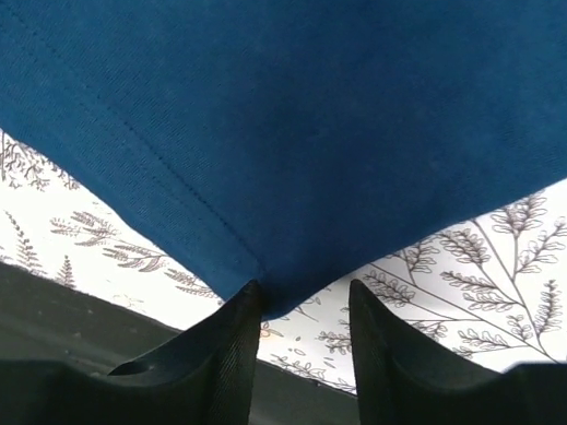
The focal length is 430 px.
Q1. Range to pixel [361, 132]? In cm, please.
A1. 11.1 cm

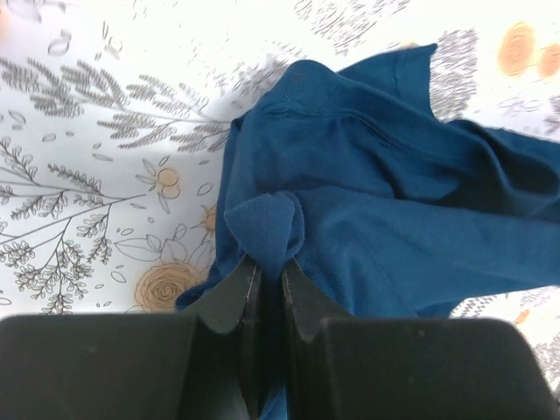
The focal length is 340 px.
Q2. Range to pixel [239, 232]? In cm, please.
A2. 12.2 cm

